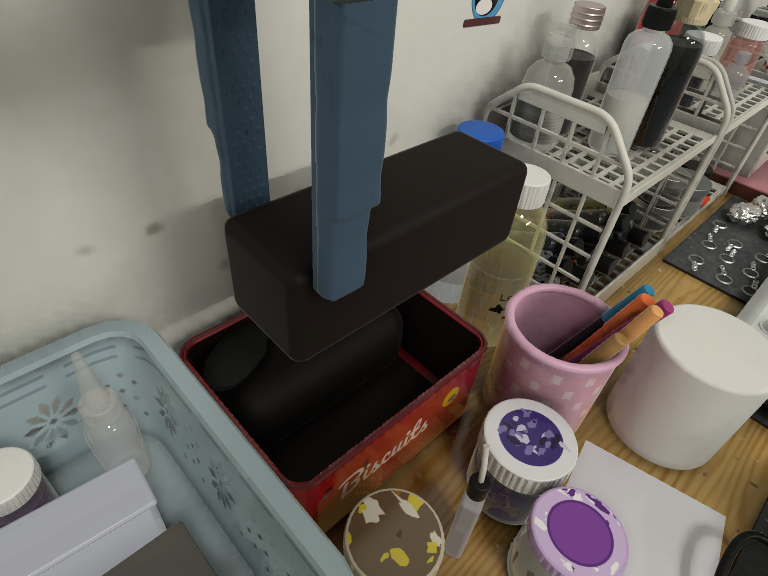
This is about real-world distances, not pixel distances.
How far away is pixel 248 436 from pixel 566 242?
29.1cm

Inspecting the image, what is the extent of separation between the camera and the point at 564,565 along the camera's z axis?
0.268 metres

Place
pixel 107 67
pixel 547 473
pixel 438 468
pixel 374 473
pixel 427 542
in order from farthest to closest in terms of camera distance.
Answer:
pixel 438 468
pixel 374 473
pixel 547 473
pixel 427 542
pixel 107 67

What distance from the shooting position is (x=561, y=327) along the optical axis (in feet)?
1.332

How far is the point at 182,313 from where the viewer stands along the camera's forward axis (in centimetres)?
33.1

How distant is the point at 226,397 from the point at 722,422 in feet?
1.064

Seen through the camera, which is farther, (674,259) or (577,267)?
(674,259)

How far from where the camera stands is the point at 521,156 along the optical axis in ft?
1.390

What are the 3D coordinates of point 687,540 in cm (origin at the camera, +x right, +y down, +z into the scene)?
(20.2, 16.8, 34.4)

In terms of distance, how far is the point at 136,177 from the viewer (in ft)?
0.857

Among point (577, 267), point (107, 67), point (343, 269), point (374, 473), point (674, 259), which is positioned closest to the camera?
point (343, 269)

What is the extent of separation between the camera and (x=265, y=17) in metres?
0.264

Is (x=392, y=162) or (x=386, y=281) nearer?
(x=386, y=281)

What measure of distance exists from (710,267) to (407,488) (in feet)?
1.435

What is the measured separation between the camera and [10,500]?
23.0 cm

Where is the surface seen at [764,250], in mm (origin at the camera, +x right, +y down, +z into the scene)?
(446, -44, 607)

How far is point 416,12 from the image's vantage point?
0.333 meters

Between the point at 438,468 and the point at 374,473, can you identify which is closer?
the point at 374,473

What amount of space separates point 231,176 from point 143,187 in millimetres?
90

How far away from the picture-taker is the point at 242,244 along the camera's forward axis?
0.202 metres

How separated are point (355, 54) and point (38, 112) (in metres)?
0.164

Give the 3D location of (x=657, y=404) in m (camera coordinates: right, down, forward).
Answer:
(0.189, 0.081, 0.358)

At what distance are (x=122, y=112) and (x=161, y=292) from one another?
4.35 inches
